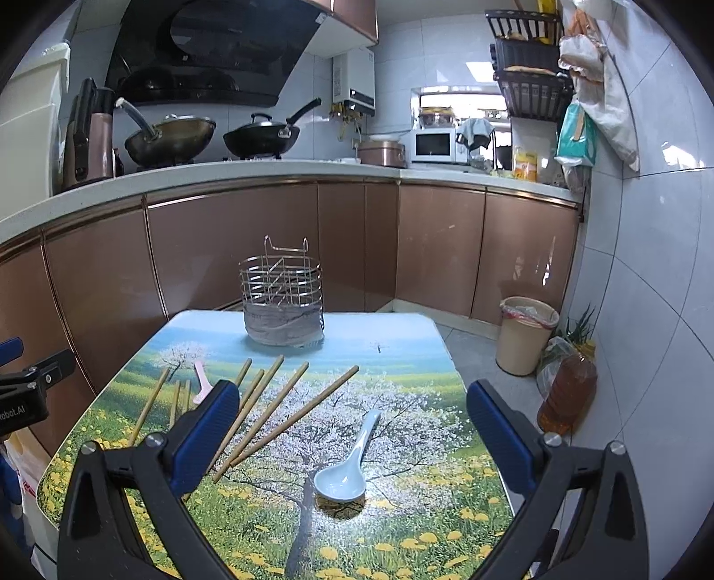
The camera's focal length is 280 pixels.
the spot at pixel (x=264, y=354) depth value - 45 centimeters
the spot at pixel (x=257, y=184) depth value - 66 centimeters
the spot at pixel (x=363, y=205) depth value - 109 centimeters
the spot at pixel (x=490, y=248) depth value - 112 centimeters
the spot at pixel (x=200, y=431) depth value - 8 centimeters
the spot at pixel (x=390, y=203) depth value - 125 centimeters
